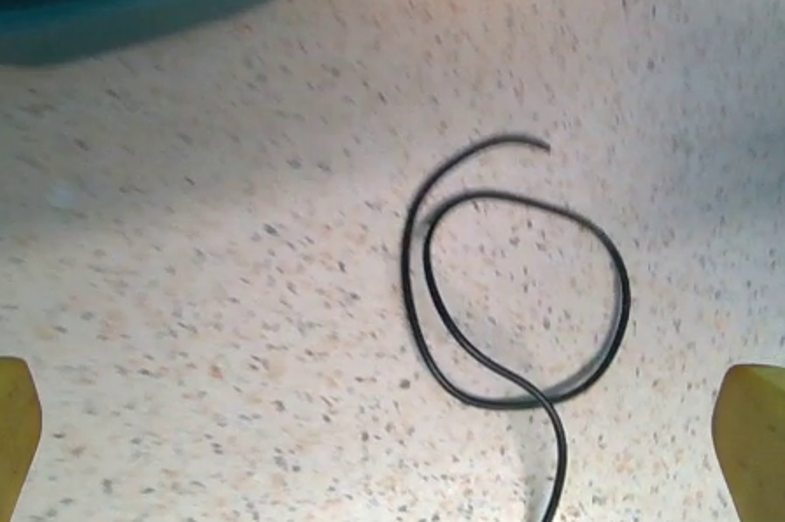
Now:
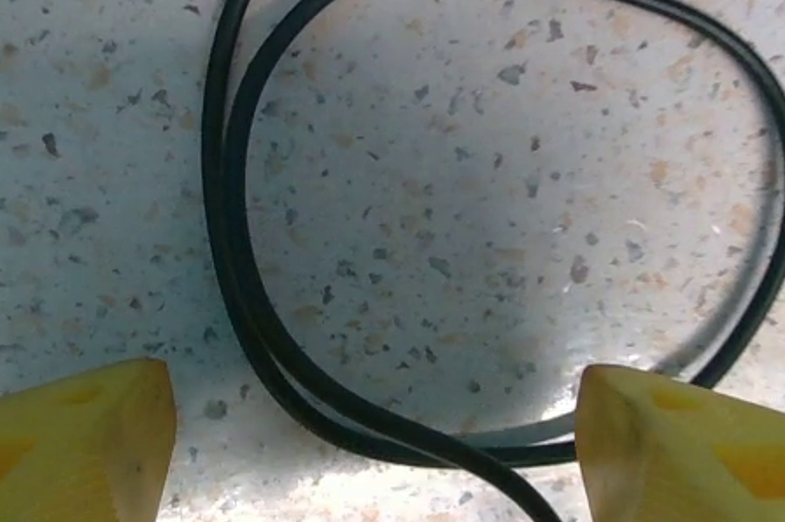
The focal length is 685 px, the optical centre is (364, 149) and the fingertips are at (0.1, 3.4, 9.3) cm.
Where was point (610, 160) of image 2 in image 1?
[554, 276]
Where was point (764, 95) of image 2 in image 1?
[610, 251]
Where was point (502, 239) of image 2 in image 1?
[515, 309]
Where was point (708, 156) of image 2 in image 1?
[591, 276]
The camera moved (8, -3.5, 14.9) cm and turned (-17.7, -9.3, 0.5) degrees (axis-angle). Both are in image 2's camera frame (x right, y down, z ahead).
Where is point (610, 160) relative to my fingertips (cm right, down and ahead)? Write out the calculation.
In image 1: (554, 276)
Lens distortion: small
Without the rotation = (554, 276) rotated by (17.7, 9.3, -0.5) degrees = (679, 61)
Disparity in y = 61 - 160 = -99 px
Pixels from centre = 61 - 149 = -88 px
Depth = (focal length * move down - pixels from centre * move ahead) / disparity = (685 * (-3.5) - (-88) * 14.9) / (-99) = (-2397.5 - (-1311.2)) / (-99) = -1086.3 / (-99) = 11.0 cm
Right of the camera = (x - centre x) * depth / focal length = (610 - 364) * 11.0 / 685 = 4.0 cm
Down from the camera = (y - centre y) * depth / focal length = (160 - 149) * 11.0 / 685 = 0.2 cm
From the fingertips = (right, down, depth) - fingertips = (4.0, 0.2, 11.0) - (0.1, 3.4, 9.3) = (3.9, -3.2, 1.7) cm
Between the fingers? no
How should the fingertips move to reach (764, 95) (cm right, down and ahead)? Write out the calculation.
In image 1: (610, 251)
Lens distortion: small
Without the rotation = (610, 251) rotated by (17.7, 9.3, -0.5) degrees = (746, 34)
Disparity in y = 34 - 95 = -61 px
Pixels from centre = 34 - 149 = -115 px
Depth = (focal length * move down - pixels from centre * move ahead) / disparity = (685 * (-3.5) - (-115) * 14.9) / (-61) = (-2397.5 - (-1713.5)) / (-61) = -684 / (-61) = 11.2 cm
Right of the camera = (x - centre x) * depth / focal length = (764 - 364) * 11.2 / 685 = 6.5 cm
Down from the camera = (y - centre y) * depth / focal length = (95 - 149) * 11.2 / 685 = -0.9 cm
From the fingertips = (right, down, depth) - fingertips = (6.5, -0.9, 11.2) - (0.1, 3.4, 9.3) = (6.4, -4.3, 1.9) cm
Between the fingers? no
